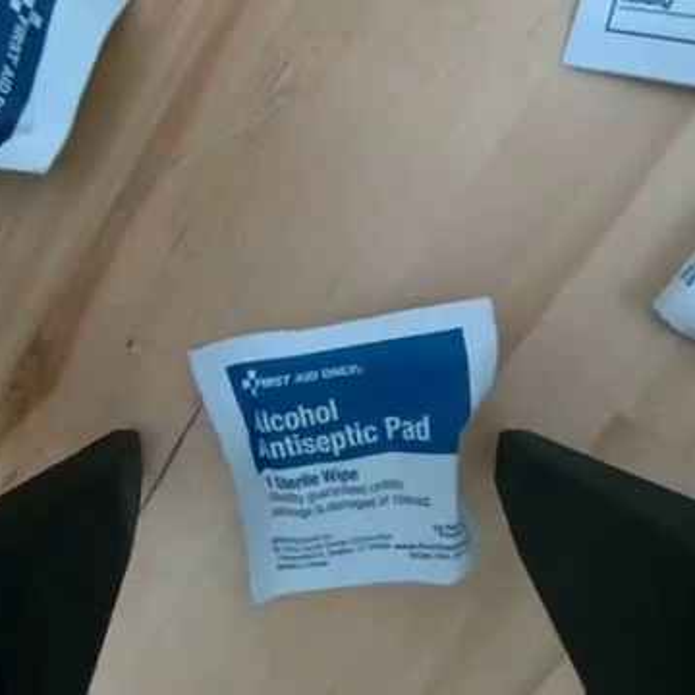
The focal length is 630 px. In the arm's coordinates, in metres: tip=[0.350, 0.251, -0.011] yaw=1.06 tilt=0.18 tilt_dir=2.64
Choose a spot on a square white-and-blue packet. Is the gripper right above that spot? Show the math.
Square white-and-blue packet: pixel (354, 450)
Going straight down, the gripper lands at: (328, 463)
Gap right in the picture ≈ 0.005 m
Gap up in the picture ≈ 0.004 m
Picture right, in the arm's axes = (cos(yaw), sin(yaw)) = (cos(1.06), sin(1.06)) = (0.489, 0.872)
Picture up, in the arm's axes = (-sin(yaw), cos(yaw)) = (-0.872, 0.489)
Move = gap right × picture right + gap up × picture up = 0.005 × (0.489, 0.872) + 0.004 × (-0.872, 0.489) = (-0.001, 0.006) m
Target = tip + move = (0.350, 0.251) + (-0.001, 0.006) = (0.349, 0.257) m
Length of the move = √((-0.001)² + 0.006²) = 0.006 m
Lined up (within 0.02 m)? 0.006 < 0.02, so yes
